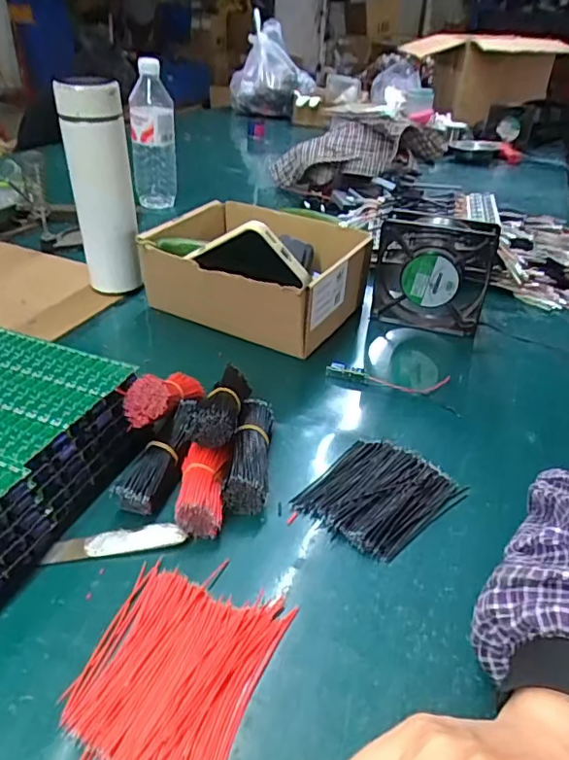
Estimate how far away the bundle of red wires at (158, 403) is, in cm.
45.0
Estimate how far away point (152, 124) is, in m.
0.88
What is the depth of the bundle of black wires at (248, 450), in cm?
42.8
